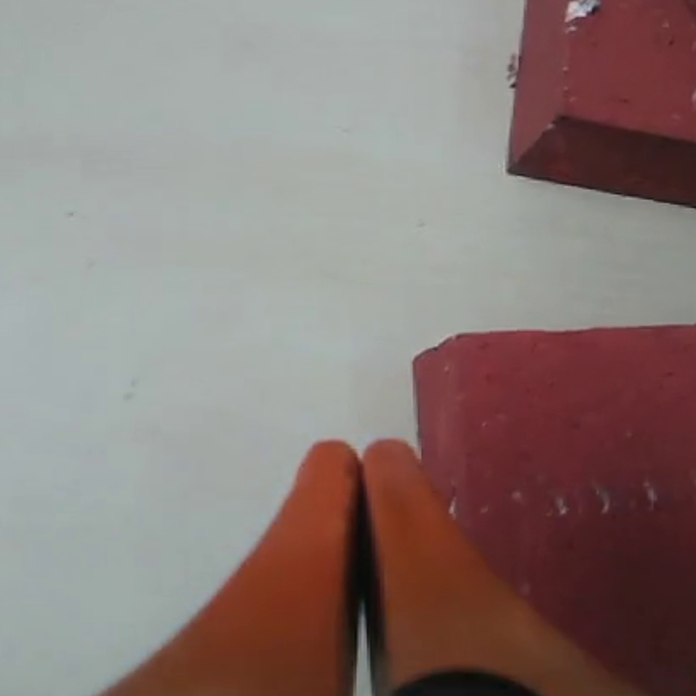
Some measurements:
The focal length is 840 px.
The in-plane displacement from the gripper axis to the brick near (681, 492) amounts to 9 cm right and 6 cm down.
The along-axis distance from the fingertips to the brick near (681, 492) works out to 9 cm.
